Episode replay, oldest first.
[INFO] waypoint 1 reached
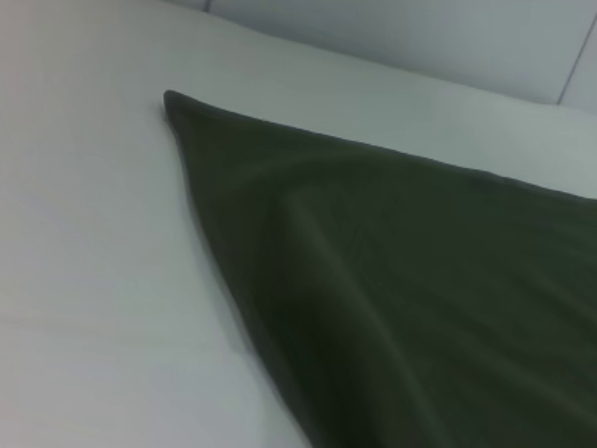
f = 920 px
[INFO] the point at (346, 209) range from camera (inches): 21.3
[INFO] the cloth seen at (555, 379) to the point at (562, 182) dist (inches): 13.6
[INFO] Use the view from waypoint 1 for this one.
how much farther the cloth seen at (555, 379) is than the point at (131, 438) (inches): 5.0
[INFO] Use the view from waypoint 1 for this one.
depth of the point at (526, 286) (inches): 20.5
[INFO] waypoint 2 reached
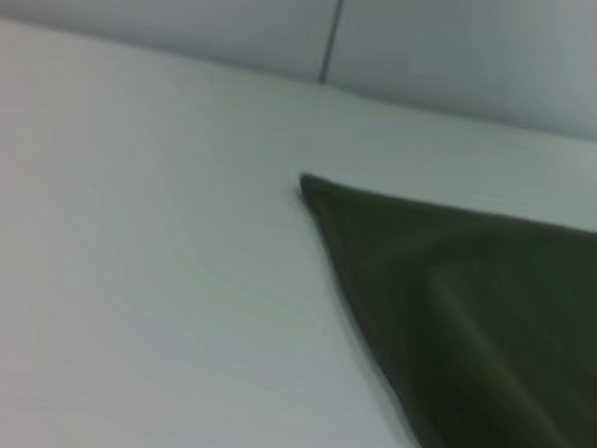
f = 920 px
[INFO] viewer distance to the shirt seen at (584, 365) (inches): 19.2
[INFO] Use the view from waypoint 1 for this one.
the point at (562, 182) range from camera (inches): 29.2
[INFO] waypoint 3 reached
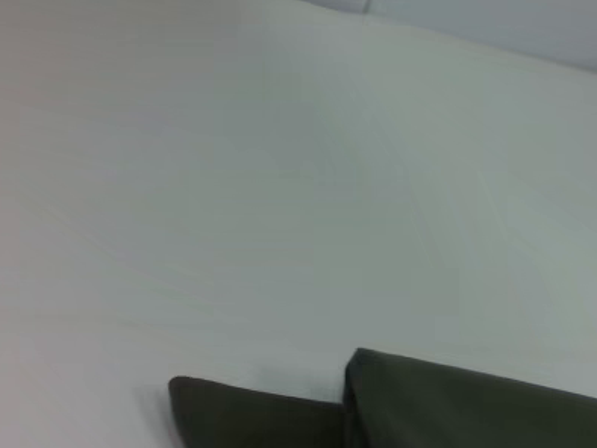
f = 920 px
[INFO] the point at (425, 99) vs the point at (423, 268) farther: point at (425, 99)
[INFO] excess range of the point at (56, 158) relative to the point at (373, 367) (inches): 4.1
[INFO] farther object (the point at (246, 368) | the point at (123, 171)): point at (123, 171)
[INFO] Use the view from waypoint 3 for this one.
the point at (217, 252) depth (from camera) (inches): 16.7
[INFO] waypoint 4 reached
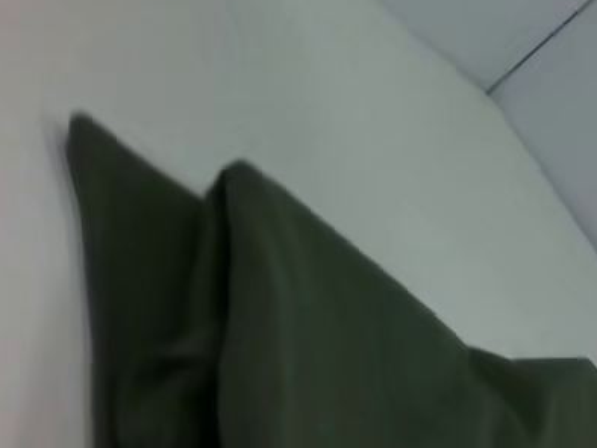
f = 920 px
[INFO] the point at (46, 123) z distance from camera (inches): 14.0
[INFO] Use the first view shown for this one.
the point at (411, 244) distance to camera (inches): 20.7
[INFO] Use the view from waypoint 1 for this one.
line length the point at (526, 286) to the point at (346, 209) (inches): 4.4
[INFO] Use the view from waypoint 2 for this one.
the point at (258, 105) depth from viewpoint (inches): 32.1
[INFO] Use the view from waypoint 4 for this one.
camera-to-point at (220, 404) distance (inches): 10.3
